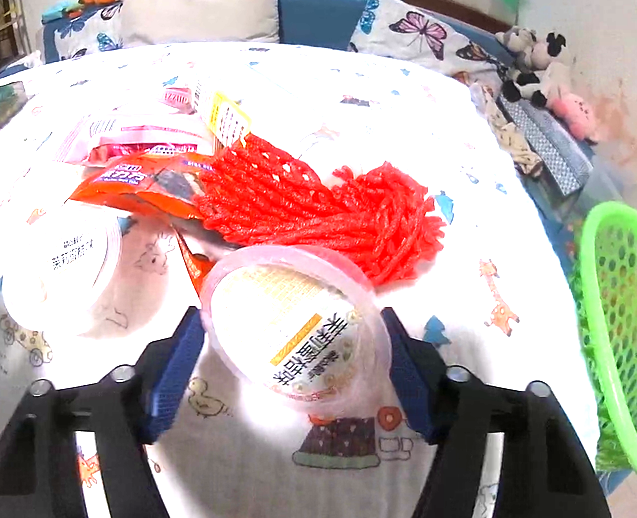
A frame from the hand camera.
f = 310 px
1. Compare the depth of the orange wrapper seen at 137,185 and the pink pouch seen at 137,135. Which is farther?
The pink pouch
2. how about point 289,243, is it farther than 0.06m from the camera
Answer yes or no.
Yes
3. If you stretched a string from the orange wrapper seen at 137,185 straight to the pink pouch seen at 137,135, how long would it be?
0.085m
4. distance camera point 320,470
0.101m
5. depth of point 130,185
0.115m
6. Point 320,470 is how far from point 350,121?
0.256m
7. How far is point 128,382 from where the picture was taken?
0.067m
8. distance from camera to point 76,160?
0.155m
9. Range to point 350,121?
0.253m
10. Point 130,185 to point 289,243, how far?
0.076m
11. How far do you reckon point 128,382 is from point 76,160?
0.176m
